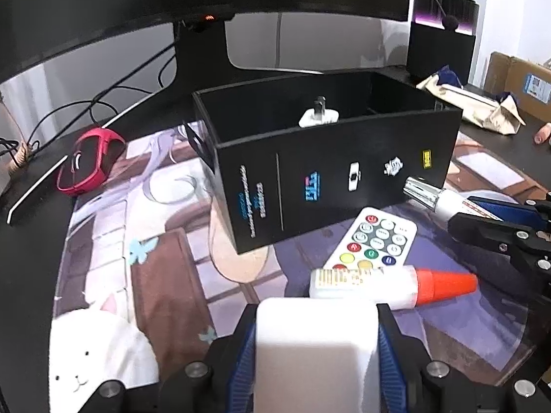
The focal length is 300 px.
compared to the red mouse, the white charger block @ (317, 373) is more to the right in this shot.
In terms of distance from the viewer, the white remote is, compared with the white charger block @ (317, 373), farther.
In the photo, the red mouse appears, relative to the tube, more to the left.
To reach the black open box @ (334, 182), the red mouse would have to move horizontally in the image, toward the right.
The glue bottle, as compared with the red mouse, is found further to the right in the image.
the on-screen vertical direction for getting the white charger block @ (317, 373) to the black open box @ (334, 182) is up
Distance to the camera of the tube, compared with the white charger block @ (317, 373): farther.
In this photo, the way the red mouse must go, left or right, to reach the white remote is right.
